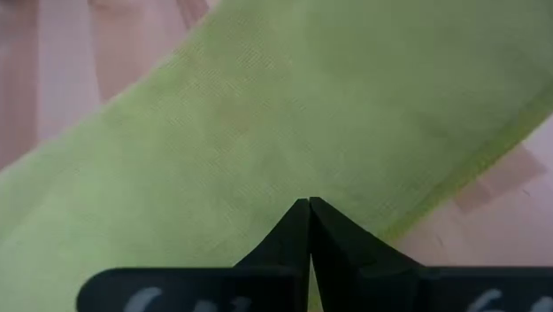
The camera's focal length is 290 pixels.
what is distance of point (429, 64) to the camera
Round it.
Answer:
~5 inches
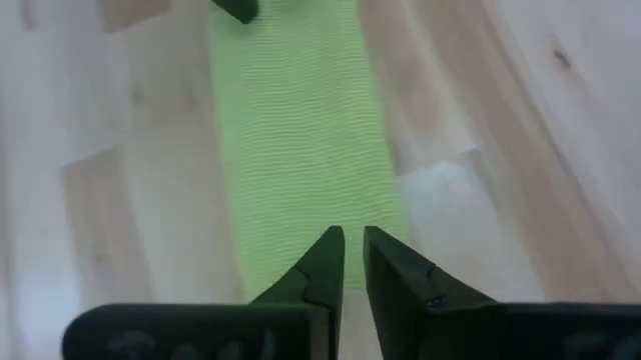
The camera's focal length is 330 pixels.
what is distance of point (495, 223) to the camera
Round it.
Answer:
~6 inches
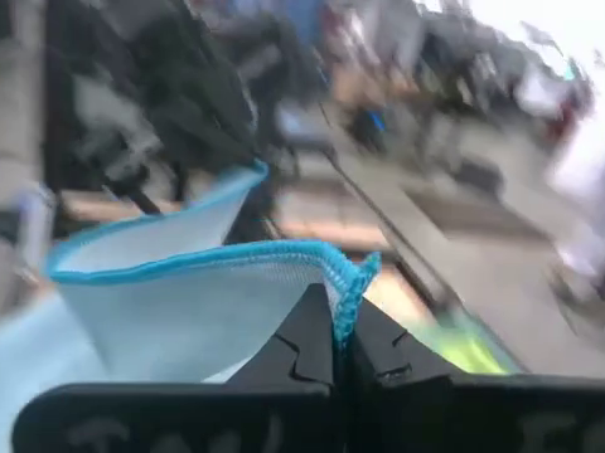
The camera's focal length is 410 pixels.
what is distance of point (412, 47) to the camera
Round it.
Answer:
~190 inches
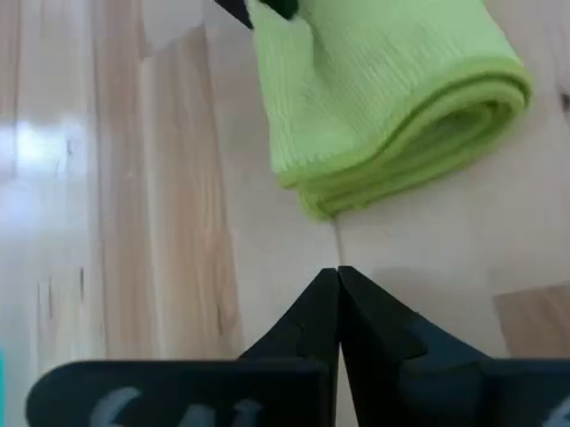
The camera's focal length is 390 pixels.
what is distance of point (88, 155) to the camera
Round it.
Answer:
~8 inches
